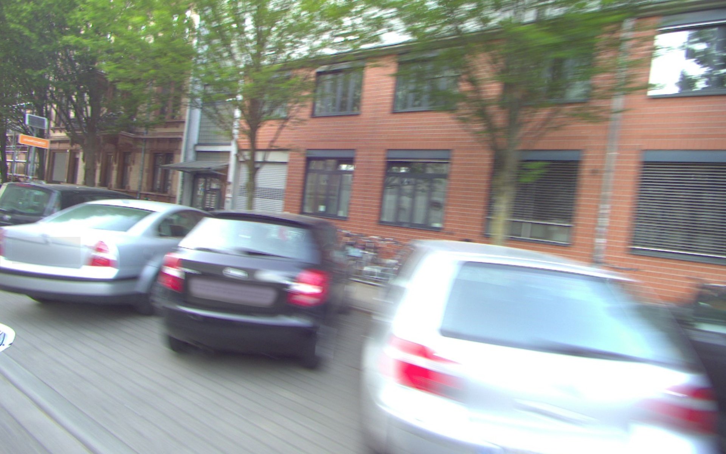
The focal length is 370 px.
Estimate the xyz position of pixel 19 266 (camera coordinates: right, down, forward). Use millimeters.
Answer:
(-3746, 307, 4045)

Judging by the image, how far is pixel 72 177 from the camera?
25657 mm

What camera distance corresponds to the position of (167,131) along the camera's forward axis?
1979 cm

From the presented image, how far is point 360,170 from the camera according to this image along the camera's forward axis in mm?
13495

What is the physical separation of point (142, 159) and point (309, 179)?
38.2 ft

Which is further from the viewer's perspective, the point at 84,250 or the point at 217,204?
the point at 217,204

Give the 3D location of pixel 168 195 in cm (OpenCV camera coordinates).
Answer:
(-1010, -208, 1919)

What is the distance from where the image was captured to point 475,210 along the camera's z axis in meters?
11.3

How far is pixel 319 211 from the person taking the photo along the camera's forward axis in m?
16.8

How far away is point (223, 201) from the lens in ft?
68.2

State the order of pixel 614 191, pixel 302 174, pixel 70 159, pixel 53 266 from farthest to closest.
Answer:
pixel 70 159 → pixel 302 174 → pixel 614 191 → pixel 53 266

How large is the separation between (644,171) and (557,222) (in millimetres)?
2275

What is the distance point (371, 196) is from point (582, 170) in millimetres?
6437

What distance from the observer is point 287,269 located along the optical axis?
3.31 metres

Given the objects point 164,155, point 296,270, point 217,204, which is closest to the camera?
point 296,270

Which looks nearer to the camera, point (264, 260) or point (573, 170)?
point (264, 260)

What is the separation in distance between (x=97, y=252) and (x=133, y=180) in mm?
19799

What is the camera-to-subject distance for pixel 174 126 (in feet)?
64.1

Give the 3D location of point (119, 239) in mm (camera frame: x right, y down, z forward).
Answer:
(-2867, 27, 4365)

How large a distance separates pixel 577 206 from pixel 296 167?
1005 cm

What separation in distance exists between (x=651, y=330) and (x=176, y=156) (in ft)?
69.2

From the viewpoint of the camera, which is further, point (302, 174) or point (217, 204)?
point (217, 204)

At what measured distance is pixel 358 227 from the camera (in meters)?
13.5
